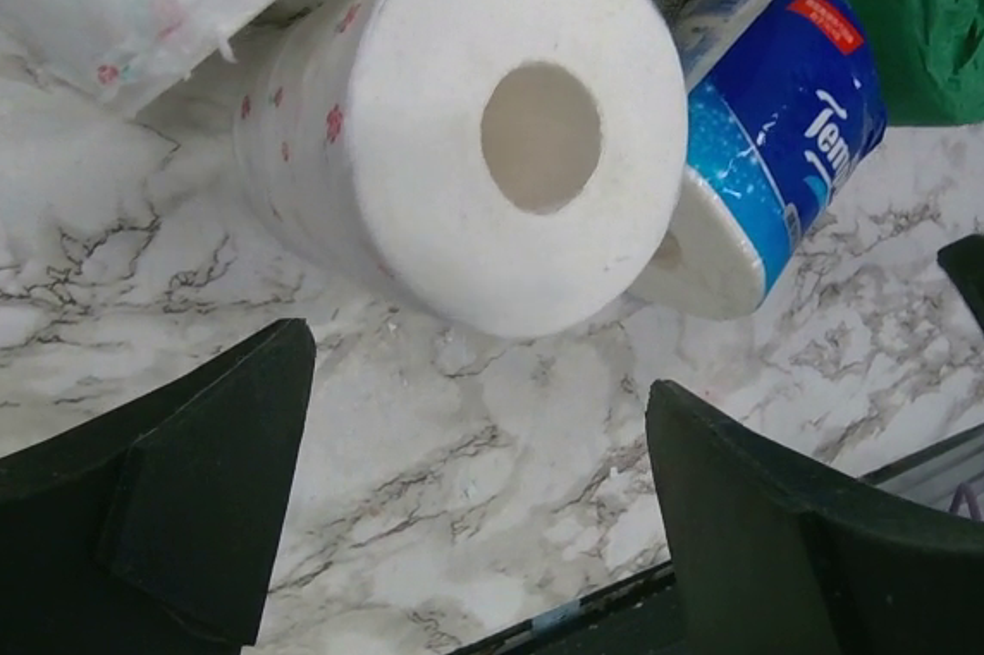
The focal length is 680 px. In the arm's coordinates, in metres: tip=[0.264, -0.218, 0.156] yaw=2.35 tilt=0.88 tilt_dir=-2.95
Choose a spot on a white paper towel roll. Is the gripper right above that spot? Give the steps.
White paper towel roll: at (467, 146)
Where the gripper would land: (285, 306)
Offset right in the picture ≈ 0.015 m
Offset up in the picture ≈ 0.055 m
Picture right, in the arm's axes = (cos(yaw), sin(yaw)) = (cos(2.35), sin(2.35)) = (-0.703, 0.711)
Picture up, in the arm's axes = (-sin(yaw), cos(yaw)) = (-0.711, -0.703)
Move = offset right × picture right + offset up × picture up = 0.015 × (-0.703, 0.711) + 0.055 × (-0.711, -0.703) = (-0.050, -0.028) m
Target = tip + move = (0.264, -0.218) + (-0.050, -0.028) = (0.214, -0.246) m
Distance to move = √((-0.050)² + (-0.028)²) = 0.057 m
Lined up (within 0.02 m)? 0.057 ≥ 0.02, so no
